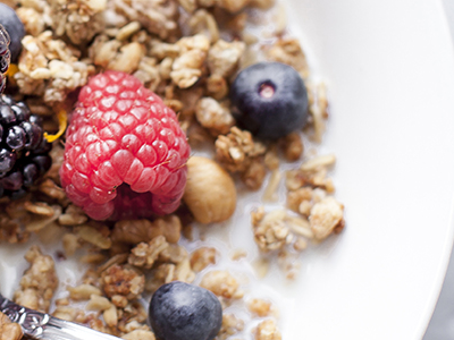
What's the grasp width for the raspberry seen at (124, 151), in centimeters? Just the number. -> 2.1
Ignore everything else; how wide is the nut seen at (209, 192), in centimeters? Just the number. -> 0.9
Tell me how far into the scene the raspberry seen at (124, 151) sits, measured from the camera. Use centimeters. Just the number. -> 16.3
